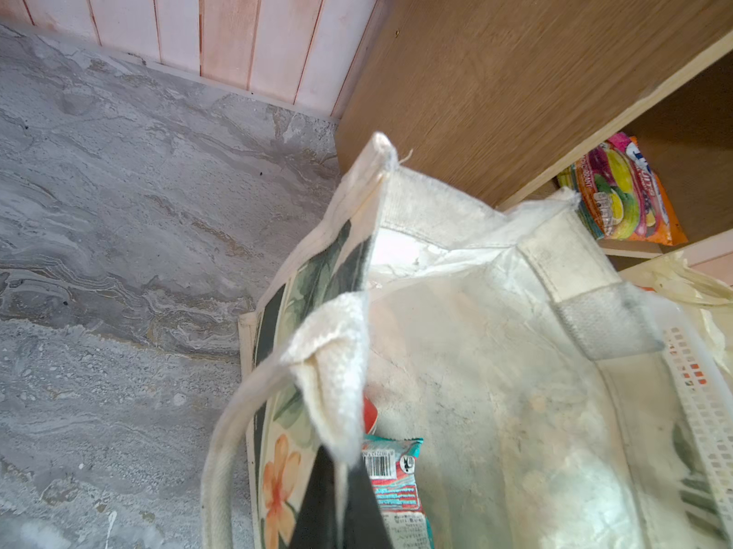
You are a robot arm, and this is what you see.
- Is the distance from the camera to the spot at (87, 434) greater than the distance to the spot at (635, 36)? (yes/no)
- Yes
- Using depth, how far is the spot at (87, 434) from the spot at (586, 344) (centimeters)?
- They're about 36.1cm apart.
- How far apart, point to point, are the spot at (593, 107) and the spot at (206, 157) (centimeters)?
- It's about 36.8cm.
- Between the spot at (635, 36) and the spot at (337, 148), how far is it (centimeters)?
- ~35.5cm
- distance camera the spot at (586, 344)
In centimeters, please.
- 19.1cm or so.
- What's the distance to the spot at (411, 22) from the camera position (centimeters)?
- Estimated at 30.9cm.
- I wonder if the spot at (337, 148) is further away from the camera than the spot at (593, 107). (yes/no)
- Yes
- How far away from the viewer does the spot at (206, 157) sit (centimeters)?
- 36.2cm, roughly.
